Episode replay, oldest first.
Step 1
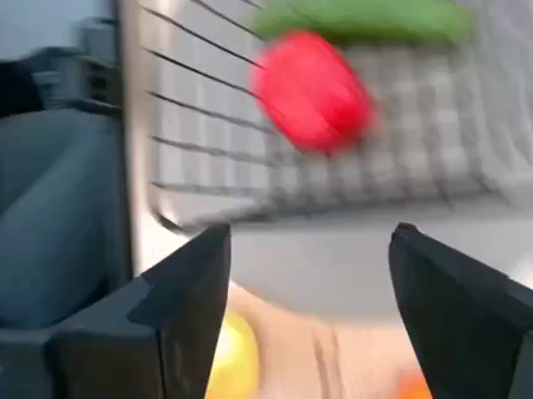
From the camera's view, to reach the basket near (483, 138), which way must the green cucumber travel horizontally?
Right
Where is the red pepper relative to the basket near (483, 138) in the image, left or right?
Left
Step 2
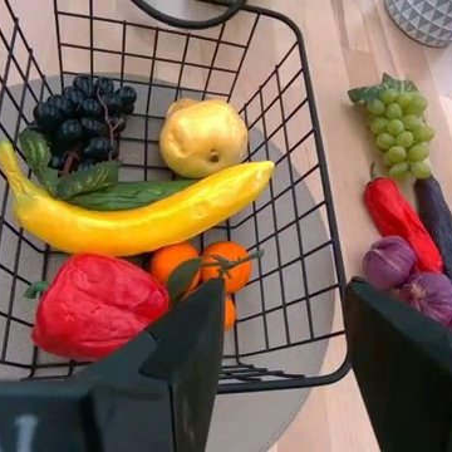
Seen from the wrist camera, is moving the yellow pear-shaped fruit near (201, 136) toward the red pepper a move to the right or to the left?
Left
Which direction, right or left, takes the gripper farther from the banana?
Right
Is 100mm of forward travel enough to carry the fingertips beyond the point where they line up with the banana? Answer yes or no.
No
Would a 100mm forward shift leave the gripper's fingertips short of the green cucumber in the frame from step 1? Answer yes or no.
Yes
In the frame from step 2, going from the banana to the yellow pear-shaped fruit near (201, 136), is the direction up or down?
Up
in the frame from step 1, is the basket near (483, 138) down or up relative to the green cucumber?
Down
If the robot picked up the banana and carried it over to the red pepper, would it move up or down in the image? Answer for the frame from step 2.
Down
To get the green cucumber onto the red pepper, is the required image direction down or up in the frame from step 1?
Down
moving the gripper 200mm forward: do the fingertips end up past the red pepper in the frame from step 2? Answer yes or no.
Yes
